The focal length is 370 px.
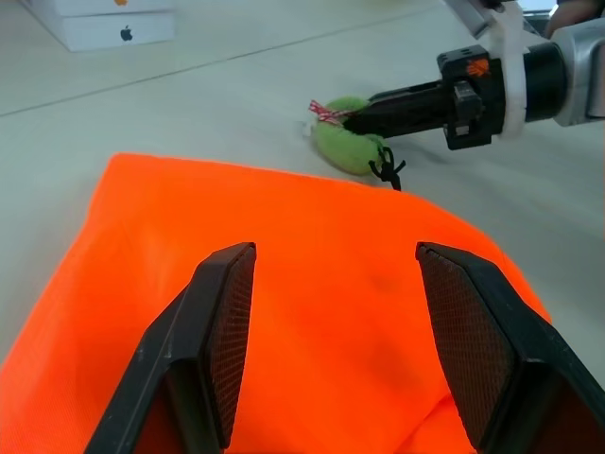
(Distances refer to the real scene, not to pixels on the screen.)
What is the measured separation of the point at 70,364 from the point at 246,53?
0.317m

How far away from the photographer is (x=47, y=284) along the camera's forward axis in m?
0.148

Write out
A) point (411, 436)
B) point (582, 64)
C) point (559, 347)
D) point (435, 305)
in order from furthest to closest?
point (582, 64)
point (411, 436)
point (435, 305)
point (559, 347)

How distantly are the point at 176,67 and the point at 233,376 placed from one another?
304mm

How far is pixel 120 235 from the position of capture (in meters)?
0.157

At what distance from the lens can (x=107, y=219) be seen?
0.161 m

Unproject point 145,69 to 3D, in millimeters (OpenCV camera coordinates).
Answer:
(-127, -129, 300)

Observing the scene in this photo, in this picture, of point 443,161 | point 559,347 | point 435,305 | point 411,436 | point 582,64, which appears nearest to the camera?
point 559,347

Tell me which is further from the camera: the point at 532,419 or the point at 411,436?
the point at 411,436

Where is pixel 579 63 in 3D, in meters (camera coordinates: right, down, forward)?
(0.158, -0.094, 0.210)

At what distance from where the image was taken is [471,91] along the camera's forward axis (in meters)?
0.218

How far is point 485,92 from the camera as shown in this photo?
0.221m

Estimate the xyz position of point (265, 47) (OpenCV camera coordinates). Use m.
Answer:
(-0.037, -0.181, 0.373)

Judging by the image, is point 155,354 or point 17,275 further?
point 17,275

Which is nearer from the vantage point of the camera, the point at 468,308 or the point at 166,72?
the point at 468,308

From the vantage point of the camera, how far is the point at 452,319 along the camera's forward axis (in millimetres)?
82

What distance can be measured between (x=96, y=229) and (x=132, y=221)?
0.049ft

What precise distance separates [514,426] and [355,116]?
0.714ft

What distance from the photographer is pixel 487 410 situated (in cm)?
6.6

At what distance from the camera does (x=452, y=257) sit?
0.272 ft

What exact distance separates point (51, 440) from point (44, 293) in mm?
57

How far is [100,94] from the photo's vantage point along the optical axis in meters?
0.265

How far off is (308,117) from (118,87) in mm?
144
